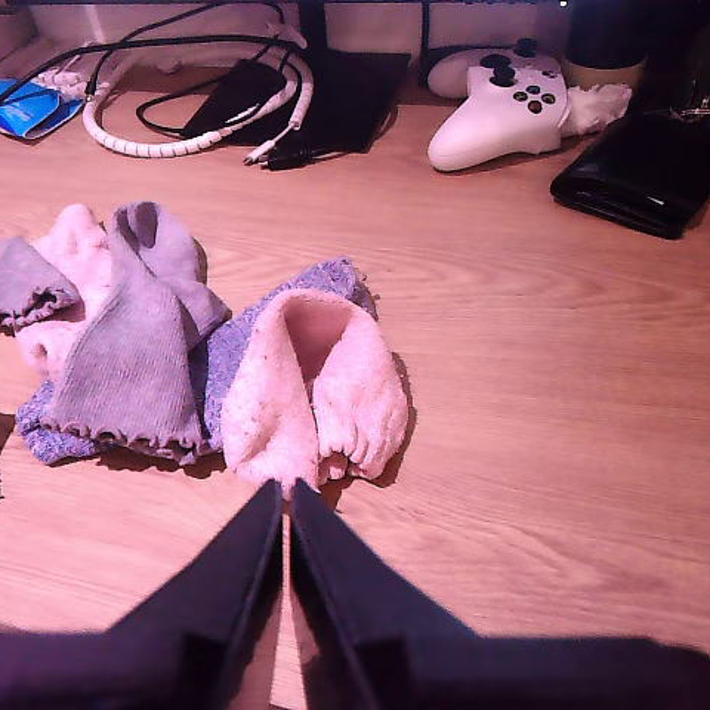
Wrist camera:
Operator: Okay, the fluffy pale pink sock at (76, 243) versus the speckled blue-purple knit sock at (216, 355): which one's closer to the camera?
Robot: I'd say the speckled blue-purple knit sock.
Operator: How wide should I open the fingers to get around the white game controller at (516, 110)? Use cm.
Robot: roughly 9.0 cm
Operator: Give me the direct distance from the fluffy pale pink sock at (76, 243) to the plain grey ribbed sock at (0, 284). Use cm.
Robot: roughly 7.3 cm
